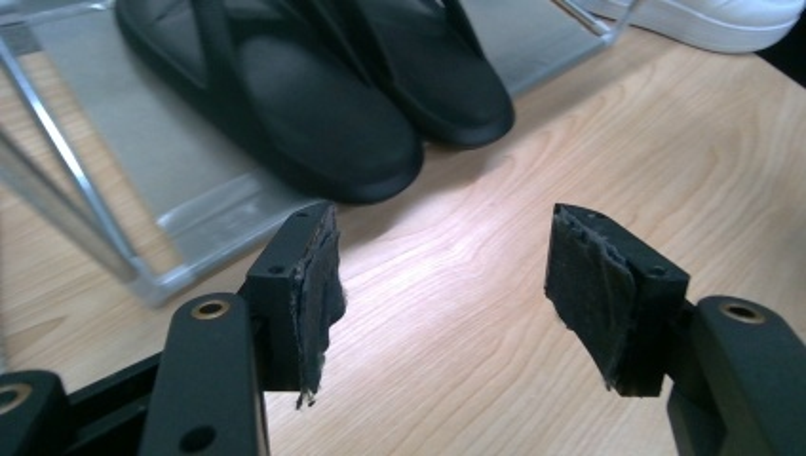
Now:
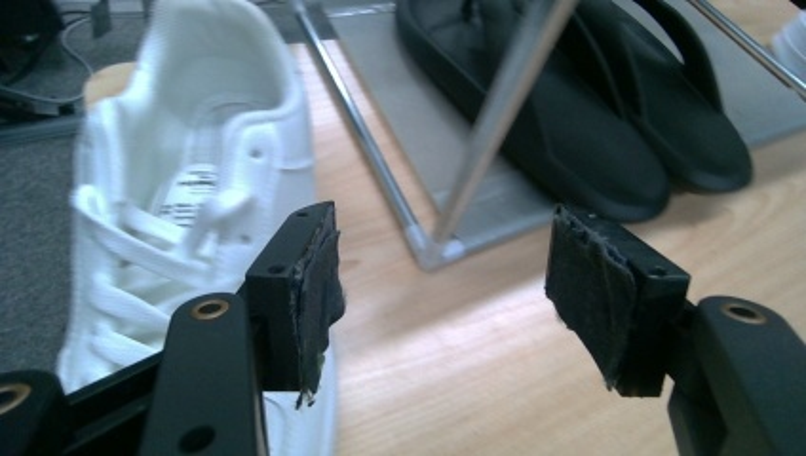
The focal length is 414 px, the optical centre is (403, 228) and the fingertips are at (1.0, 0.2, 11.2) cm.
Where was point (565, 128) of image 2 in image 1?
[301, 110]
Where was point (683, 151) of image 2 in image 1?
[441, 108]
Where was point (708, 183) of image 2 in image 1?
[471, 137]
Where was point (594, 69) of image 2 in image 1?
[335, 37]
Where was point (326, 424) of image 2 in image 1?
out of view
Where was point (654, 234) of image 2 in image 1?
[427, 200]
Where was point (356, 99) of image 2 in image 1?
[66, 122]
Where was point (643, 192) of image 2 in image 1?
[393, 164]
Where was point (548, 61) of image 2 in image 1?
[288, 37]
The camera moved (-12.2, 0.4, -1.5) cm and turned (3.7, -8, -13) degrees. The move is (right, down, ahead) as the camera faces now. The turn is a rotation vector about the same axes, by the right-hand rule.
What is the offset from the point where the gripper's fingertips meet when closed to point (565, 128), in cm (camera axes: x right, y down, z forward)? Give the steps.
In image 1: (301, 110)
Lens distortion: small
Corrected for the turn = (301, 110) rotated by (-3.7, 8, 13) degrees = (386, 128)
Parallax in x = 386 - 565 = -179 px
Pixels from centre = 386 - 403 = -17 px
Depth = (focal length * move right - pixels from centre * move ahead) / parallax = (414 * (-12.2) - (-17) * (-1.5)) / (-179) = (-5050.8 - 25.5) / (-179) = -5076.3 / (-179) = 28.4 cm
Right of the camera = (x - centre x) * depth / focal length = (565 - 403) * 28.4 / 414 = 11.1 cm
Down from the camera = (y - centre y) * depth / focal length = (128 - 228) * 28.4 / 414 = -6.9 cm
From the fingertips = (right, down, depth) - fingertips = (11.1, -6.9, 28.4) - (1.0, 0.2, 11.2) = (10.1, -7.1, 17.2) cm
Between the fingers? no
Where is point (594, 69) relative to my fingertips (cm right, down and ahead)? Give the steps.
In image 1: (335, 37)
Lens distortion: small
Corrected for the turn = (335, 37) rotated by (-3.7, 8, 13) degrees = (434, 66)
Parallax in x = 434 - 594 = -160 px
Pixels from centre = 434 - 403 = 31 px
Depth = (focal length * move right - pixels from centre * move ahead) / parallax = (414 * (-12.2) - 31 * (-1.5)) / (-160) = (-5050.8 - (-46.5)) / (-160) = -5004.3 / (-160) = 31.3 cm
Right of the camera ≈ 14.5 cm
Down from the camera ≈ -12.1 cm
From the fingertips = (right, down, depth) - fingertips = (14.5, -12.1, 31.3) - (1.0, 0.2, 11.2) = (13.5, -12.3, 20.1) cm
Between the fingers? no
